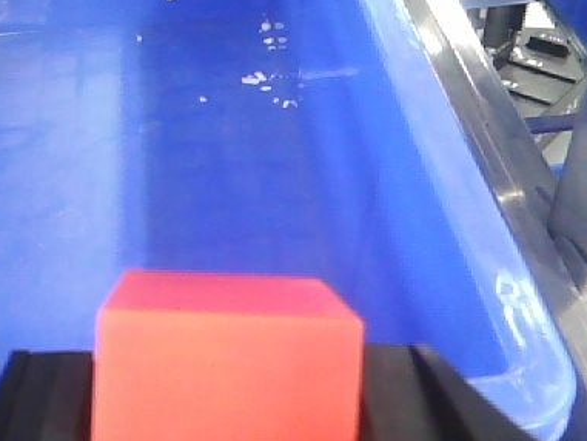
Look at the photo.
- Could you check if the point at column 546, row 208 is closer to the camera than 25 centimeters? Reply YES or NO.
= NO
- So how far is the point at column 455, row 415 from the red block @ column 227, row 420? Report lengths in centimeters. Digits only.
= 2.7
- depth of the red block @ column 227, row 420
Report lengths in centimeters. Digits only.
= 9.6
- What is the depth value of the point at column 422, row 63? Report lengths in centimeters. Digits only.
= 31.0
